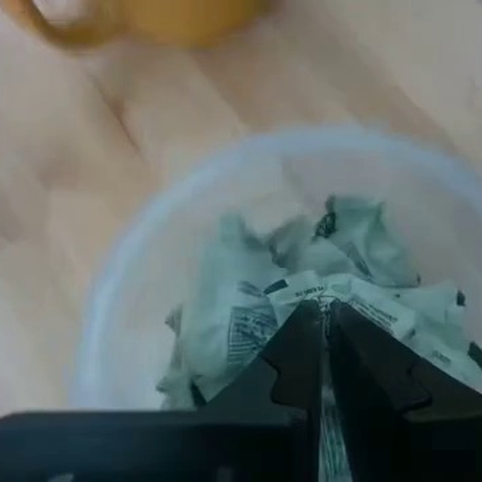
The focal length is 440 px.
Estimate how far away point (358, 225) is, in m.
0.124
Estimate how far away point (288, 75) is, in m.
0.208
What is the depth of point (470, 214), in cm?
18.6
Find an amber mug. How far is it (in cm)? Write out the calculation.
Position in the image: (180, 22)
Opposite edges: (22, 24), (243, 24)
Apparent span = 243 - 22 = 221 px
True span ≈ 9.4 cm
Distance = focal length × true span / apparent span = 440 × 9.4 / 221 = 18.7 cm
